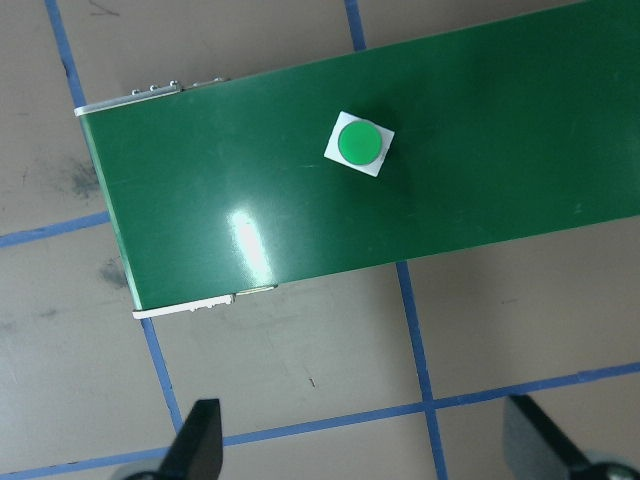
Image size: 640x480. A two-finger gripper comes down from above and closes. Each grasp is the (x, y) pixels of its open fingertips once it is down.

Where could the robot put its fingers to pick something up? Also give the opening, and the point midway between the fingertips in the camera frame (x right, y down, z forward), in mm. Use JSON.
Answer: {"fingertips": [[309, 116], [409, 168]], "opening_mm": 78, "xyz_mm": [23, -65, 321]}

